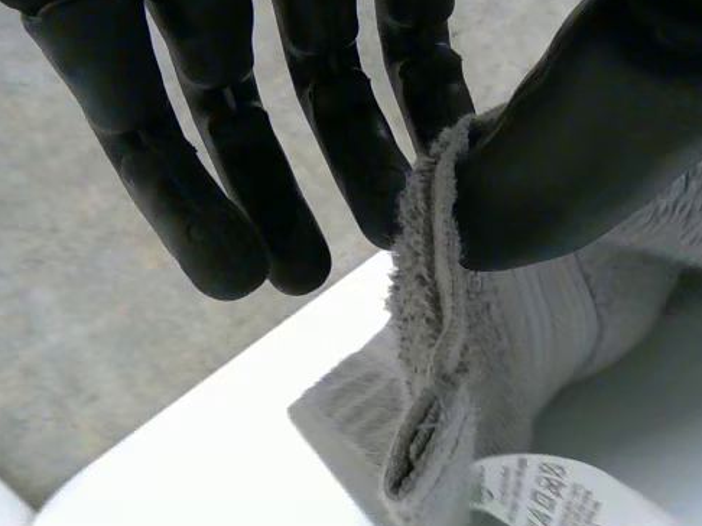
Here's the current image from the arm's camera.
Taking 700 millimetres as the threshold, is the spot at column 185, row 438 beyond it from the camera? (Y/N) N
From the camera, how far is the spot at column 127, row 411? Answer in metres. 0.640 metres
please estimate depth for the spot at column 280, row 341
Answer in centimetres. 62.7 centimetres
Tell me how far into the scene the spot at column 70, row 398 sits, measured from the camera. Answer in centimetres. 62.2 centimetres
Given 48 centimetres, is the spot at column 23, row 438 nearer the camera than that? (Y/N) N
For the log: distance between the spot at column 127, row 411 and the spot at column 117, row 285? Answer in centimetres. 14.2 centimetres
